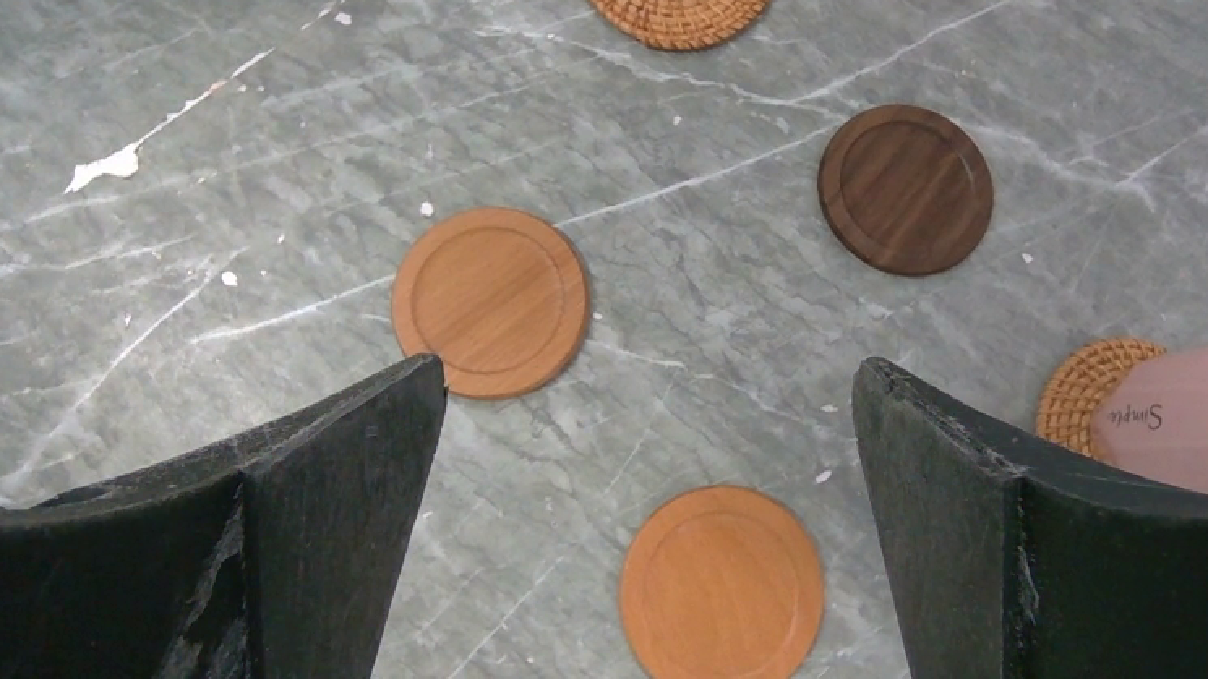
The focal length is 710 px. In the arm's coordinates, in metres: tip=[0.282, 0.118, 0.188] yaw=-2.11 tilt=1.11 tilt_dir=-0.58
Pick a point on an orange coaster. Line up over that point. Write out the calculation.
Orange coaster: pixel (720, 580)
Spot straight below the gripper: (636, 419)
Offset right in the image ≈ 0.038 m
Offset up in the image ≈ -0.069 m
Image right, in the arm's axes = (cos(yaw), sin(yaw)) = (cos(-2.11), sin(-2.11)) = (-0.513, -0.858)
Image up, in the arm's axes = (-sin(yaw), cos(yaw)) = (0.858, -0.513)
Move = offset right × image right + offset up × image up = 0.038 × (-0.513, -0.858) + (-0.069) × (0.858, -0.513) = (-0.079, 0.003) m
New position = tip + move = (0.282, 0.118) + (-0.079, 0.003) = (0.203, 0.121) m
Length of the move = √((-0.079)² + 0.003²) = 0.079 m
Lined up already (within 0.02 m)? 0.079 ≥ 0.02, so no
